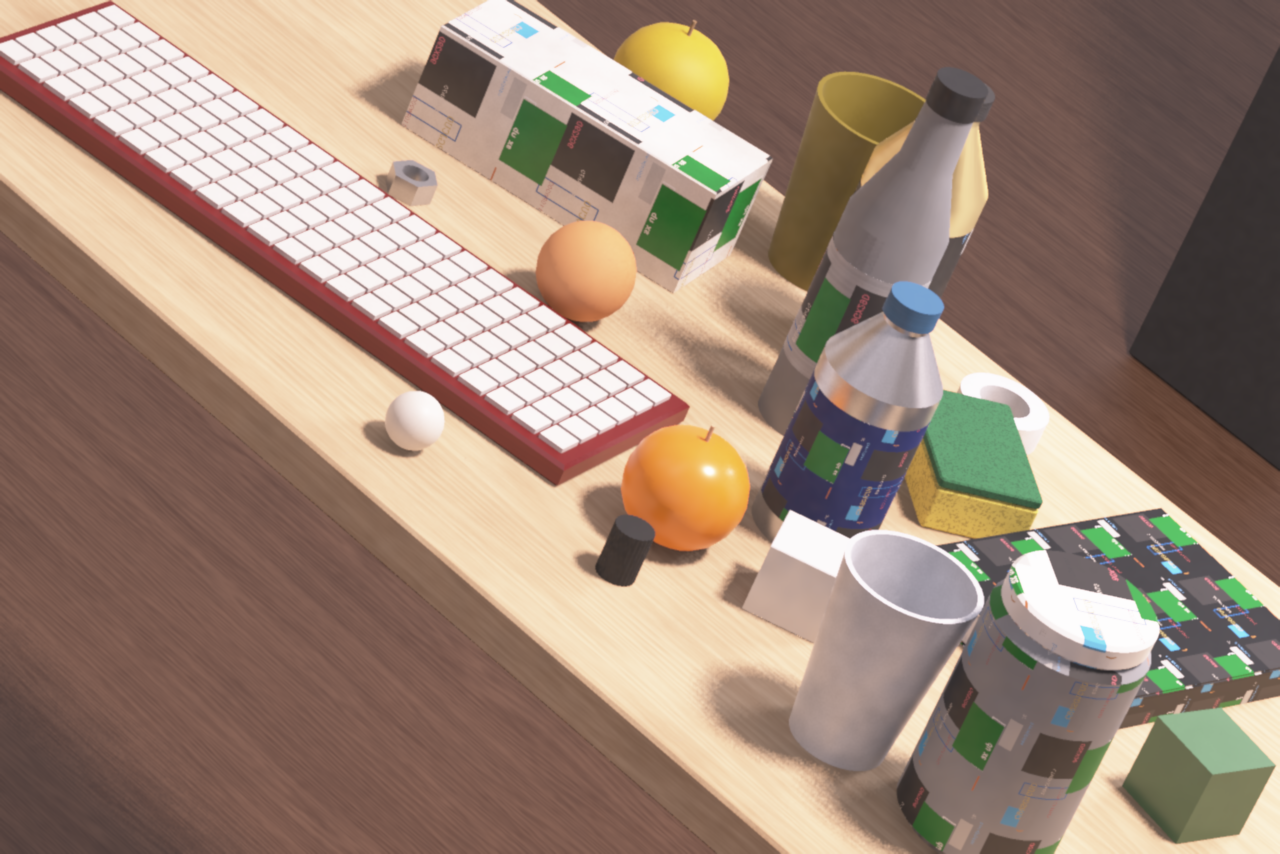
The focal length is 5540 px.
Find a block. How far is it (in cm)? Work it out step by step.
Location: (797, 576)
Endpoints: (777, 625), (823, 527)
Size in pixels = √((823 − 777)² + (625 − 527)²) = 108 px
Real size ≈ 5.8 cm
Distance from the camera = focal length × real size ÷ size in pixels = 5540 × 5.8 ÷ 108 = 297.5 cm
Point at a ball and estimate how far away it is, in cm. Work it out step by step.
Location: (414, 420)
Endpoints: (385, 420), (443, 420)
Size in pixels = 443 − 385 = 58 px
Real size ≈ 3.1 cm
Distance from the camera = focal length × real size ÷ size in pixels = 5540 × 3.1 ÷ 58 = 296.1 cm
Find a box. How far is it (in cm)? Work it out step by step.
Location: (586, 139)
Endpoints: (432, 48), (738, 235)
Size in pixels = √((738 − 432)² + (235 − 48)²) = 359 px
Real size ≈ 20.9 cm
Distance from the camera = focal length × real size ÷ size in pixels = 5540 × 20.9 ÷ 359 = 322.5 cm
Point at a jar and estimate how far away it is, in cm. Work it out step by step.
Location: (1029, 708)
Endpoints: (951, 675), (1106, 751)
Size in pixels = √((1106 − 951)² + (751 − 675)²) = 173 px
Real size ≈ 8.7 cm
Distance from the camera = focal length × real size ÷ size in pixels = 5540 × 8.7 ÷ 173 = 278.6 cm
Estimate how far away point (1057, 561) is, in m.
2.794
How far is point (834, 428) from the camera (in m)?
2.966
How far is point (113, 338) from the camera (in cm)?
428.5
